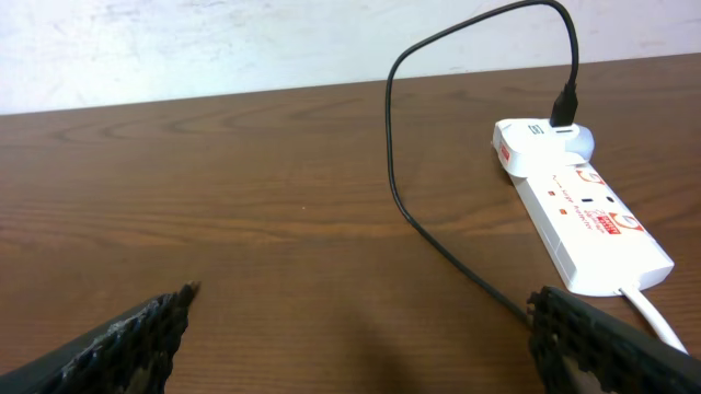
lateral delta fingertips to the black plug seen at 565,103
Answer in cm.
17.6 centimeters to the right
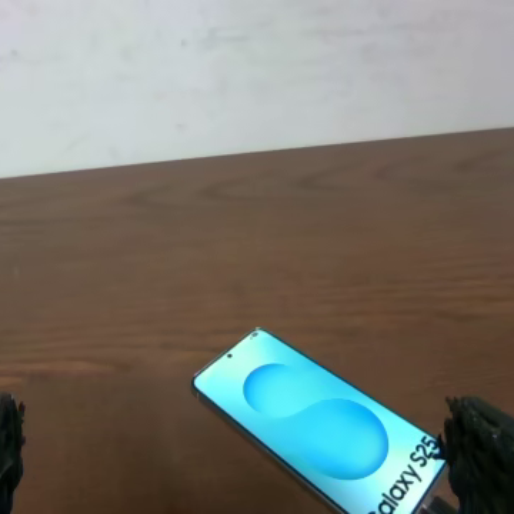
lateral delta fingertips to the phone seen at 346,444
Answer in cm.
6.4 centimeters to the right
